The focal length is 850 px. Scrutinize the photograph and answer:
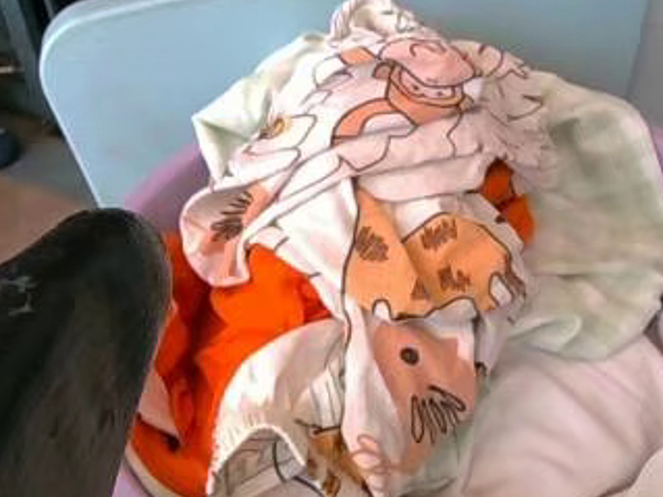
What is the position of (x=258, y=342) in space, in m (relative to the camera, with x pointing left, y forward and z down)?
(0.030, 0.358, 0.039)

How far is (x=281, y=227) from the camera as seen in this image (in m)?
0.357

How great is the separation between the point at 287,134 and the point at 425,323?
10.6cm

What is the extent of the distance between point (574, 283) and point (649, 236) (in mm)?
69

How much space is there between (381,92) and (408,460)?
160mm

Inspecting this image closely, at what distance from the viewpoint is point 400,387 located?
1.105ft

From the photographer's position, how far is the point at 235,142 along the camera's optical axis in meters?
0.467

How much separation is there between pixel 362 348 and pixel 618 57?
1.142 ft

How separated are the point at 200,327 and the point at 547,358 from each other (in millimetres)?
165

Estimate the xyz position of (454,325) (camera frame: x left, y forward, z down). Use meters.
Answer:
(-0.052, 0.352, 0.032)

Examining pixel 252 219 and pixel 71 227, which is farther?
pixel 252 219

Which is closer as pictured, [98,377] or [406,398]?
[98,377]

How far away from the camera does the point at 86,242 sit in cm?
8.9

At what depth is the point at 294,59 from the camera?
1.563 feet

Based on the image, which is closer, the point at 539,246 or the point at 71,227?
the point at 71,227

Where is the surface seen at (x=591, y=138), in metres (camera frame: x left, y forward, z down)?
(-0.147, 0.467, -0.063)

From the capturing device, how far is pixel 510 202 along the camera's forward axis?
0.437m

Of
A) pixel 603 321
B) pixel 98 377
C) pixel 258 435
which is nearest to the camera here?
pixel 98 377

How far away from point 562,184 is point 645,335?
0.335ft

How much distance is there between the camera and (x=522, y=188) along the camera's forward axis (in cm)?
43.4

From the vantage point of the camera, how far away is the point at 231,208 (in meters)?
0.381

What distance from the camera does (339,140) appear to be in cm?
36.8

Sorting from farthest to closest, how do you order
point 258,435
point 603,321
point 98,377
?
point 603,321
point 258,435
point 98,377
